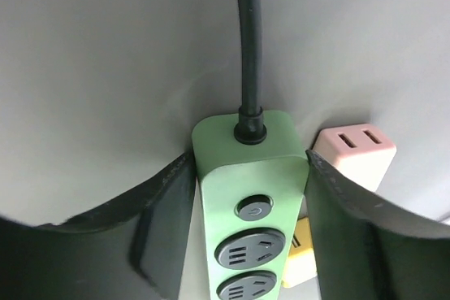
> Operator question: is the yellow plug at pixel (x=300, y=264) to the gripper's left in this view? Answer yes or no.
no
> What is the current distance between the fingertips and the green socket strip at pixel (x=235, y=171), in cm? A rough figure will do. Just the number.
3
